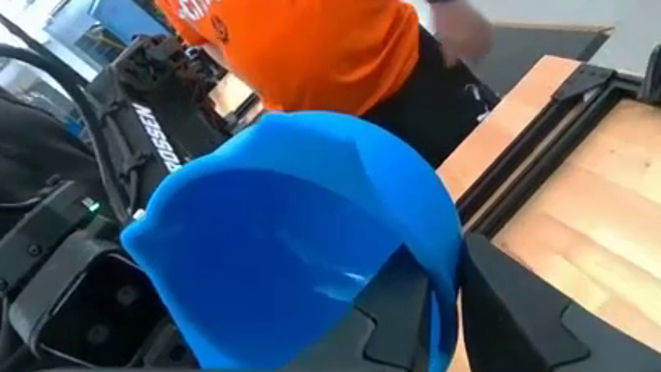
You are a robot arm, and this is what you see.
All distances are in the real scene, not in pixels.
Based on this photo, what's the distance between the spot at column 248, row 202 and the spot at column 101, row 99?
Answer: About 36.4 centimeters, straight-line.
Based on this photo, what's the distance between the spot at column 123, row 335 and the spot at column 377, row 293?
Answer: About 17.6 centimeters, straight-line.
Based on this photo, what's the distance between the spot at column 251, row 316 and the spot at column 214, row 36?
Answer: About 79.1 centimeters, straight-line.
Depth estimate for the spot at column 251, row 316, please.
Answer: Somewhere near 12.8 centimeters.
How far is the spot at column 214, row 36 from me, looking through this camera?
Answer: Depth: 85.3 centimeters.
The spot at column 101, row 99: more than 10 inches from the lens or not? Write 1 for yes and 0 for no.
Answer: 1
